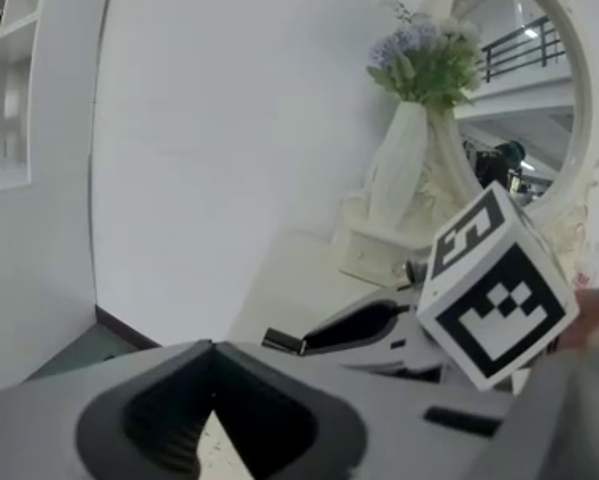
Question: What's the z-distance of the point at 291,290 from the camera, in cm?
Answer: It's about 34.1 cm away.

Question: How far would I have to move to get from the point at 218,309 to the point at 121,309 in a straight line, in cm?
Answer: 49.1 cm or so.

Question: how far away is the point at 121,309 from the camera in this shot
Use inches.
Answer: It's 31.9 in away.

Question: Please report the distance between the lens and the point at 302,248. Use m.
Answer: Around 0.494 m.

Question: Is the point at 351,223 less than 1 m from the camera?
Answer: Yep.

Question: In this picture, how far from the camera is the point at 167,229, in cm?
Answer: About 65.9 cm from the camera.

